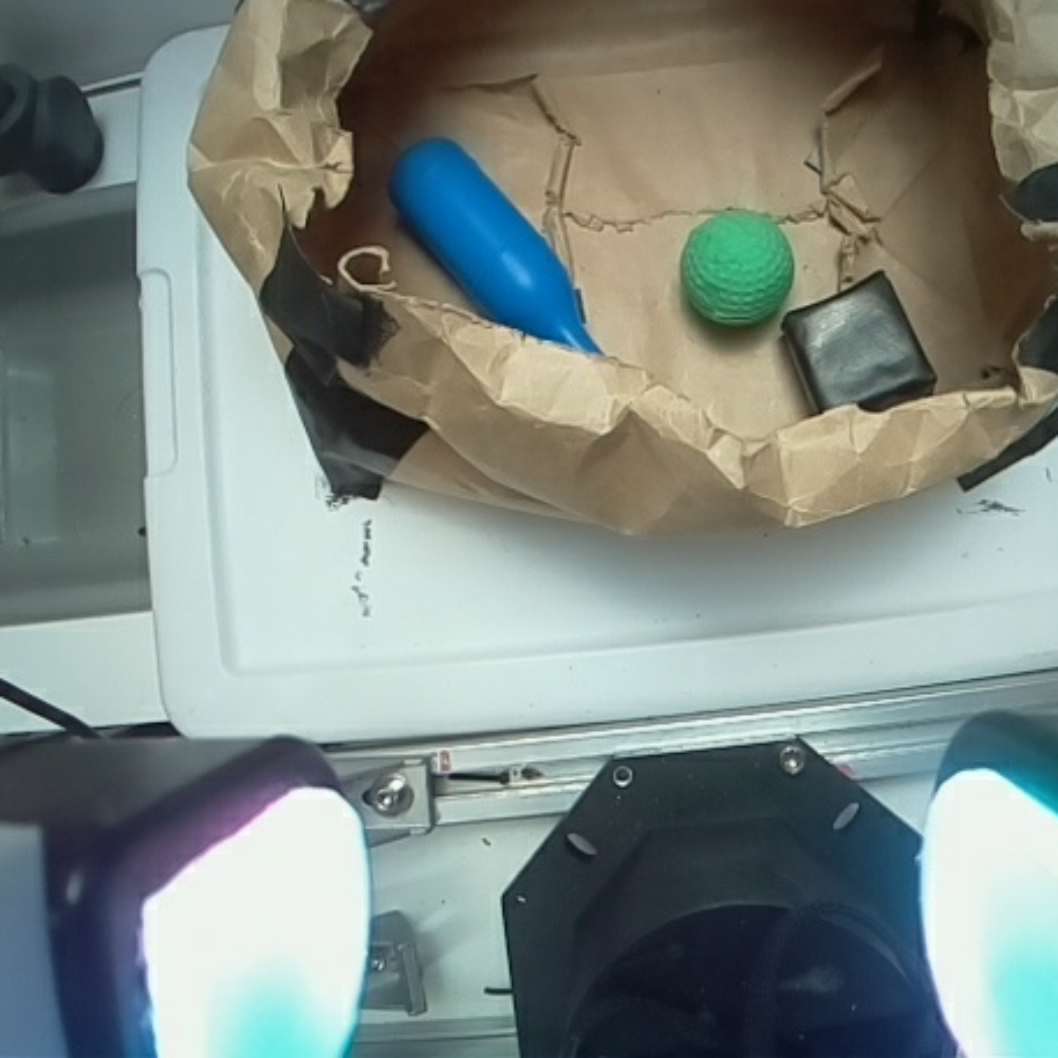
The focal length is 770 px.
Edge to edge, the green ball at column 739, row 265 spans 4.0cm.
Along the camera's viewing axis, the green ball at column 739, row 265 is 26.1cm out.
Comparing the white lid at column 681, row 619 and the brown paper-lined basin at column 612, row 445, the more distant object is the white lid.
